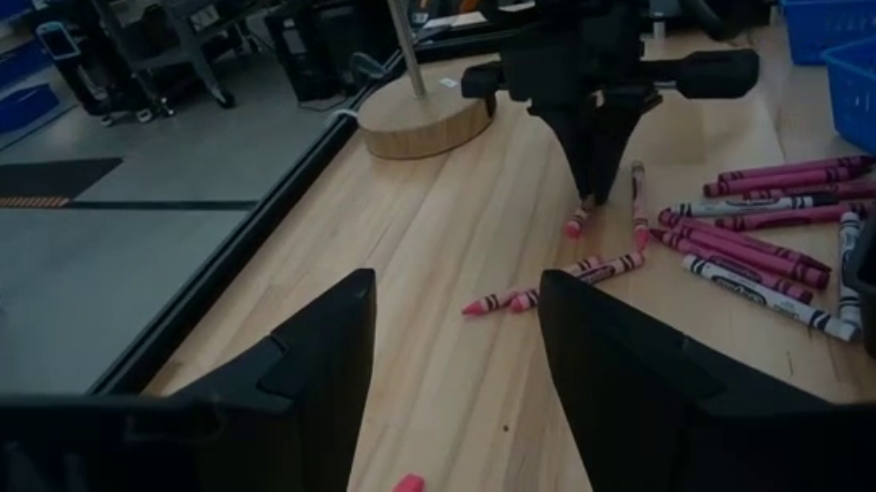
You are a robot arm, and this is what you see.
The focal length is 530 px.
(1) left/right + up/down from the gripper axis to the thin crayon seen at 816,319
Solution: 18.2 centimeters to the right, 8.1 centimeters down
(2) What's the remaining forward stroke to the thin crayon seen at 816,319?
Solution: 11.9 centimeters
